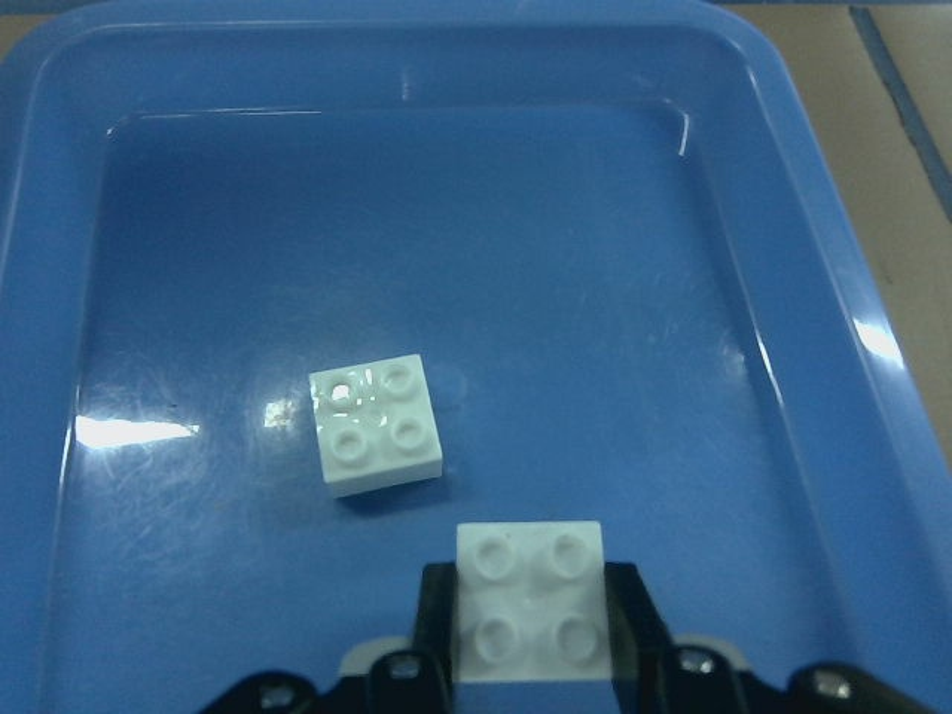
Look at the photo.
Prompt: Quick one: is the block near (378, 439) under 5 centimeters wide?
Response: Yes

